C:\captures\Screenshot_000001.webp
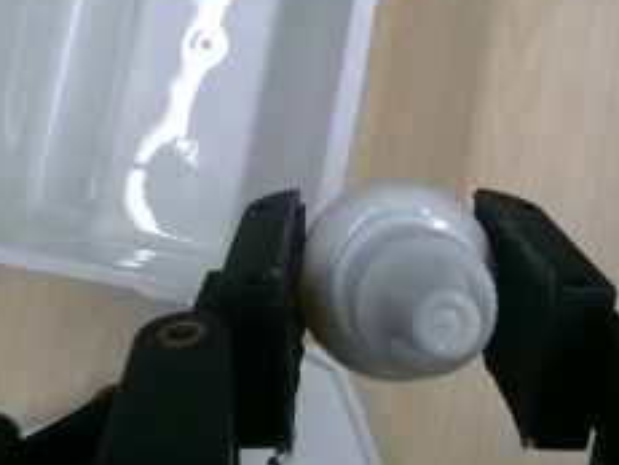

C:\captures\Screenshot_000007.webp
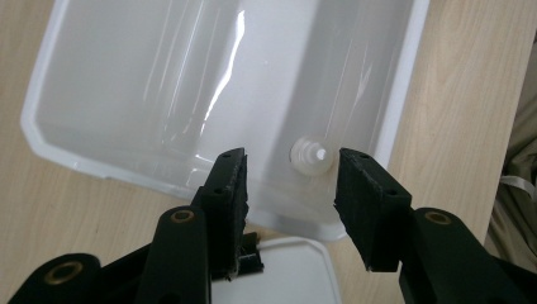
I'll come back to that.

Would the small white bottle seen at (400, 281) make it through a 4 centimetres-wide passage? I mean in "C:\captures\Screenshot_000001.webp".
yes
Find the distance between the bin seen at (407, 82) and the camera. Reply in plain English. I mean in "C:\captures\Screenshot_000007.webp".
The bin seen at (407, 82) has a depth from the camera of 12.7 centimetres.
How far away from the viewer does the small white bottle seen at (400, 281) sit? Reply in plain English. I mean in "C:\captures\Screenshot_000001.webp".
The camera sees the small white bottle seen at (400, 281) at a depth of 8.0 centimetres.
